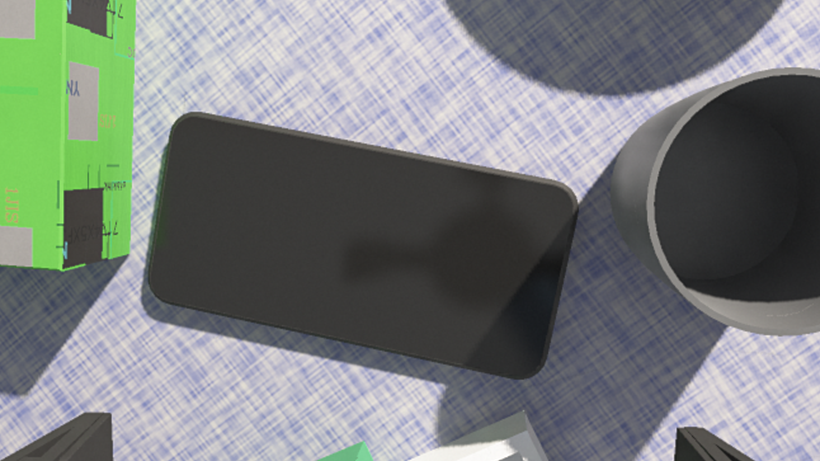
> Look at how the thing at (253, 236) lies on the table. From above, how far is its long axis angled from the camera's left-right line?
approximately 11°
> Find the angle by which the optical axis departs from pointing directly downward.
approximately 8°
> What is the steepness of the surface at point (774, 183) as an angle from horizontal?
approximately 0°
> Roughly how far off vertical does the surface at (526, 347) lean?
approximately 90°
